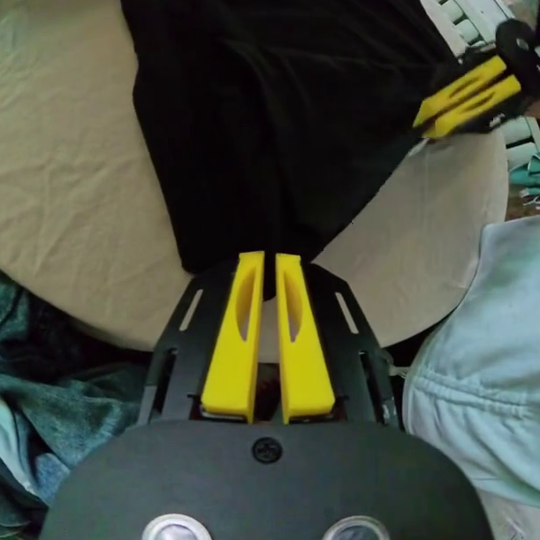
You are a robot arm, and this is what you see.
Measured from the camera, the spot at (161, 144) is 14.8 centimetres away.
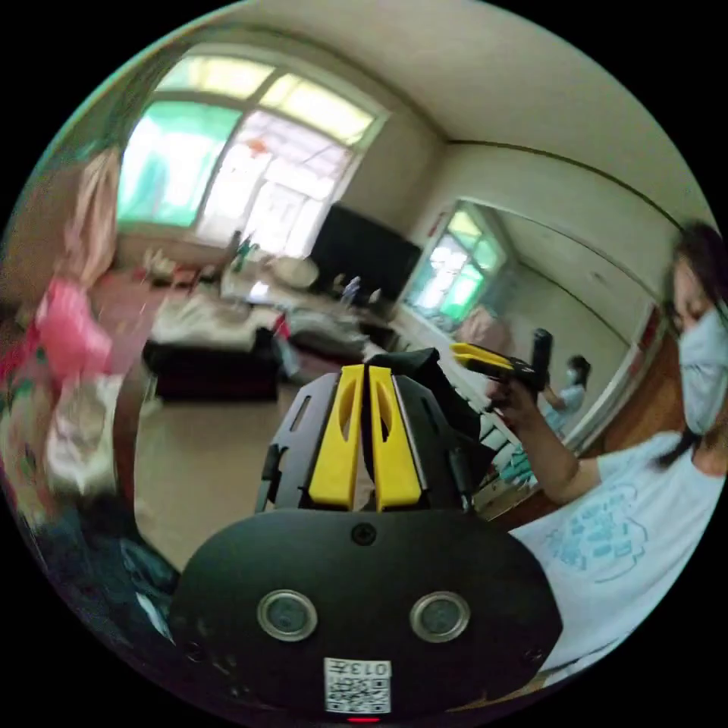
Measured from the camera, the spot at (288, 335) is 63.6 centimetres away.
